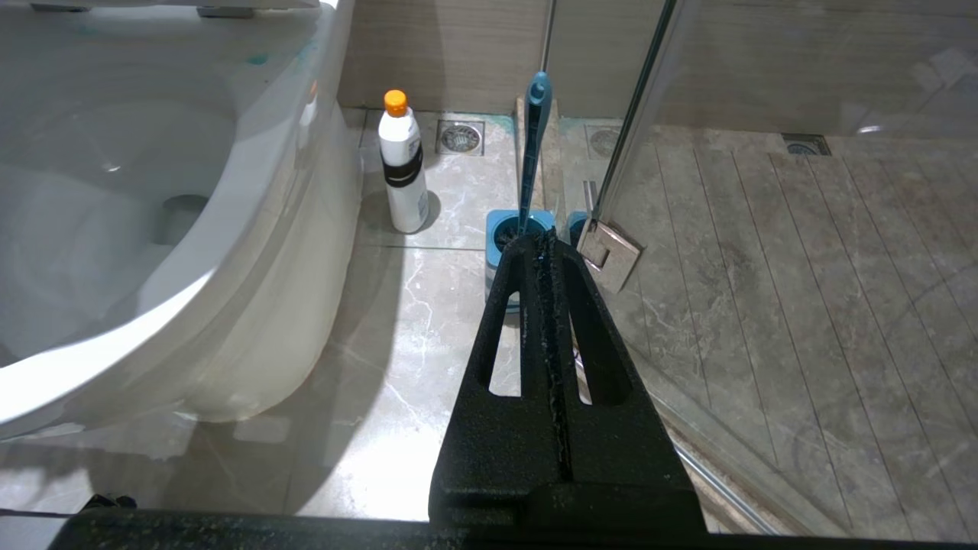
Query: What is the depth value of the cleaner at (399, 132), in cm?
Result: approximately 66.1 cm
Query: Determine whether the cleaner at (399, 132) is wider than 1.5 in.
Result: yes
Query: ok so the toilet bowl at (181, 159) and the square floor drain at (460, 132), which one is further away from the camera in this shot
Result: the square floor drain
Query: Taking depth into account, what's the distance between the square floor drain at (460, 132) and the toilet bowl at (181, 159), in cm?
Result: approximately 47.6 cm
